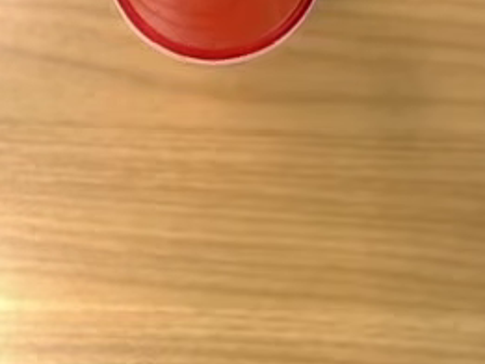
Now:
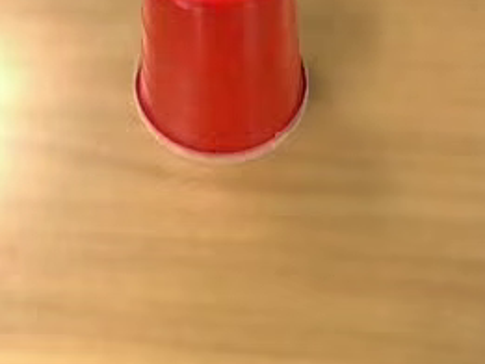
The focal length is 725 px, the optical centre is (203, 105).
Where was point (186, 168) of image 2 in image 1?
[174, 74]
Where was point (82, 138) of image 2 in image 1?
[47, 36]
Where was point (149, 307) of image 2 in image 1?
[136, 244]
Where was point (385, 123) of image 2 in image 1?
[419, 12]
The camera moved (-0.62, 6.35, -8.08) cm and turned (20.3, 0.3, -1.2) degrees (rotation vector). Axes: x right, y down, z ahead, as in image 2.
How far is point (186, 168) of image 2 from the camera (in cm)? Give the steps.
Same point in image 1: (174, 74)
Lens distortion: small
Corrected for the turn = (174, 74) rotated by (-20.3, -0.3, 1.2) degrees = (167, 338)
Disparity in y = 338 - 168 = 170 px
Pixels from centre = 338 - 105 = 233 px
Depth = (focal length * move down - pixels from centre * move ahead) / disparity = (725 * 6.35 - 233 * (-8.08)) / 170 = (4603.75 - (-1882.64)) / 170 = 6486.39 / 170 = 38.2 cm
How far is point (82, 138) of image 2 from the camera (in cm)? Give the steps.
Same point in image 1: (47, 36)
Lens distortion: small
Corrected for the turn = (47, 36) rotated by (-20.3, -0.3, 1.2) degrees = (37, 294)
Disparity in y = 294 - 138 = 156 px
Pixels from centre = 294 - 105 = 189 px
Depth = (focal length * move down - pixels from centre * move ahead) / disparity = (725 * 6.35 - 189 * (-8.08)) / 156 = (4603.75 - (-1527.12)) / 156 = 6130.87 / 156 = 39.3 cm
